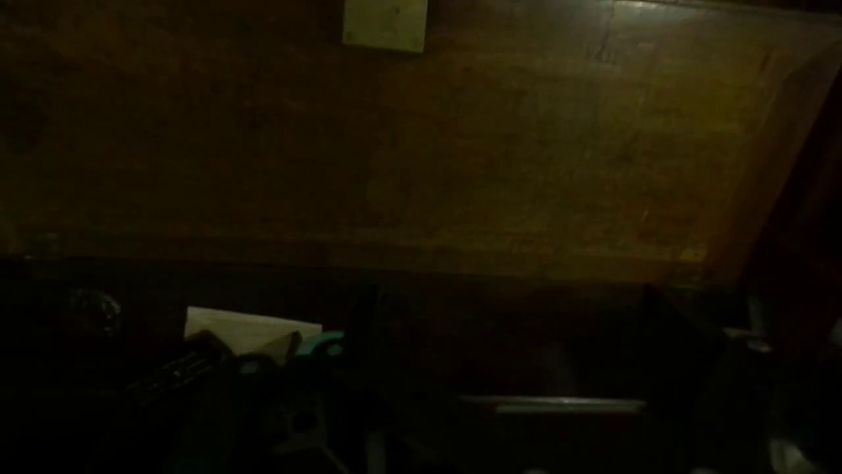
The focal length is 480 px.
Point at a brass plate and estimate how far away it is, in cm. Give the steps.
Location: (385, 25)
Edge pixels: (343, 22), (426, 26)
Span in the image = sqrt((426 - 343)^2 + (26 - 22)^2) = 83 px
Actual span ≈ 8.0 cm
Distance = focal length * actual span / span in the image = 480 * 8.0 / 83 = 46.3 cm
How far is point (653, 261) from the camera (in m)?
0.624
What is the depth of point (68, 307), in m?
0.602
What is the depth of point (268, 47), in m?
0.471
